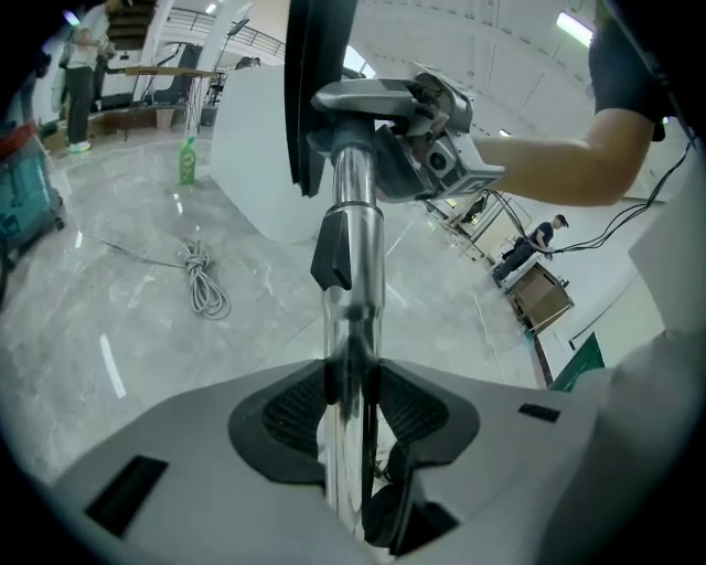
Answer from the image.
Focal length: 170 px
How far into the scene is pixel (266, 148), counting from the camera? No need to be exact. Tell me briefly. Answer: 0.43 metres or so.
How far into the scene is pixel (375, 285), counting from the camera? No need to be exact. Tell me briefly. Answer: 0.09 metres or so.
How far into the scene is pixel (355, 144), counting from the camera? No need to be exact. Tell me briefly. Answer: 0.11 metres or so.
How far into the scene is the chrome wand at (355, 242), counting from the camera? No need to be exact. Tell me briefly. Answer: 0.09 metres or so.
